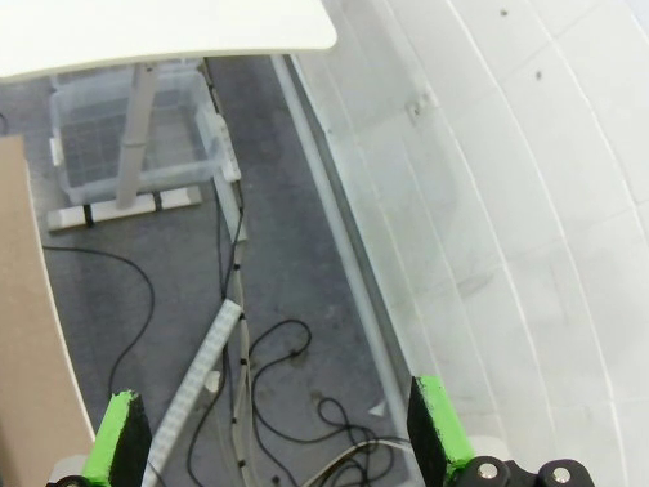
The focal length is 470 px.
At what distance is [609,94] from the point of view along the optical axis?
80.2 cm

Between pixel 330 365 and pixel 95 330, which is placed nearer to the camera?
pixel 95 330

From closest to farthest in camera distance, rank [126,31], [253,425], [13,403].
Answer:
1. [13,403]
2. [126,31]
3. [253,425]

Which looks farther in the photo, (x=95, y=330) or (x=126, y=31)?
(x=95, y=330)

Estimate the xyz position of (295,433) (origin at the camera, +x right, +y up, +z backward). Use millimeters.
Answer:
(-88, -600, -1392)

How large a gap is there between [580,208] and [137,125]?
0.989 metres

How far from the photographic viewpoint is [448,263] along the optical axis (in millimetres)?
1320

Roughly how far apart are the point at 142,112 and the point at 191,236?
600mm

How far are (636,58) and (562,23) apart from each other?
19.2cm

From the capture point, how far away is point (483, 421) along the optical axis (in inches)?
50.87

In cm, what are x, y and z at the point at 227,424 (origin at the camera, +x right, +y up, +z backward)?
(-29.2, -54.5, -131.6)

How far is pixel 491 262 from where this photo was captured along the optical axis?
3.872 ft

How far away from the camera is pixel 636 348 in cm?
84.1

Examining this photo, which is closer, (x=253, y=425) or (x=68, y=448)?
(x=68, y=448)

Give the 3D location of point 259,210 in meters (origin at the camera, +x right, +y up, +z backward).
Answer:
(-0.222, 0.114, -1.587)

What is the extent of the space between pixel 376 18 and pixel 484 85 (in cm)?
47.3

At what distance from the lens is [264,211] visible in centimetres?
159.6

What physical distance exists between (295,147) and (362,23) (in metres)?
0.536

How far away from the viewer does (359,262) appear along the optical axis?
1.646m

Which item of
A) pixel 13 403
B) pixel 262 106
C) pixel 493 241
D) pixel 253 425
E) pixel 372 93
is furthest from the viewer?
pixel 262 106

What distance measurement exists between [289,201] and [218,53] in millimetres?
991

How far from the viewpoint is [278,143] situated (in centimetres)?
171.1

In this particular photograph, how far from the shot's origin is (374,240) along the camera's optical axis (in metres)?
1.607
